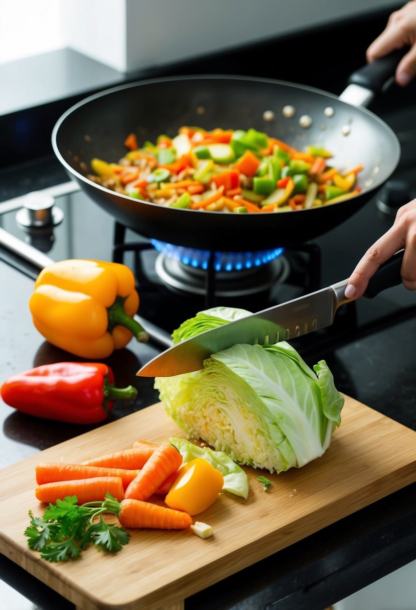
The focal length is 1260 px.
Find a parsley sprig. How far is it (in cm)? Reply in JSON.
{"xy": [73, 530], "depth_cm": 90.7}
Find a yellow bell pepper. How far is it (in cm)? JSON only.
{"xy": [87, 307], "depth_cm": 111.0}
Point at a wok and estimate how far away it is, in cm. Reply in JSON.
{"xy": [228, 112], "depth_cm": 143.5}
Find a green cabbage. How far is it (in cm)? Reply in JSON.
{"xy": [254, 401], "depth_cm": 98.3}
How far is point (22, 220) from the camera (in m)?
1.359
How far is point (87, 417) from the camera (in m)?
1.058
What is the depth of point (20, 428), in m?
1.061
